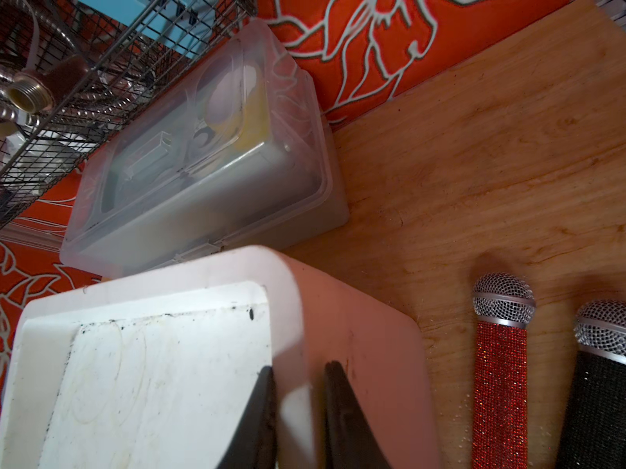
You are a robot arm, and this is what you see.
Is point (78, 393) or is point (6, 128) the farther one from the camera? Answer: That would be point (6, 128).
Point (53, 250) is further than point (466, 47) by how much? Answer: Approximately 313 mm.
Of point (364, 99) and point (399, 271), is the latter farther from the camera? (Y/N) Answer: N.
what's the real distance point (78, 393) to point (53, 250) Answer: ~756 mm
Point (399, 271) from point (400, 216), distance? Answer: About 72 mm.
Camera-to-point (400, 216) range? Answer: Point (400, 216) sits about 373 mm away.
